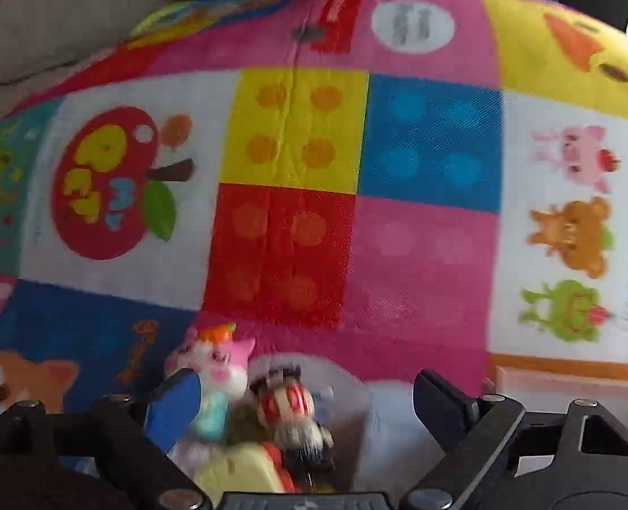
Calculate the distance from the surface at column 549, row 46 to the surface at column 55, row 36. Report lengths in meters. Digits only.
1.205
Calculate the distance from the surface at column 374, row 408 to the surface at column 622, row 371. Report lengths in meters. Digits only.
0.166
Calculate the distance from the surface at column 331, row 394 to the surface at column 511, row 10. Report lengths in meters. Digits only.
0.316
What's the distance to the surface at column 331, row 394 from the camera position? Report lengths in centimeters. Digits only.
21.4
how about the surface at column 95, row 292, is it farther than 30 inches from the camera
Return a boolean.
false
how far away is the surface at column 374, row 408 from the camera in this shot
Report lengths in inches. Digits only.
8.1
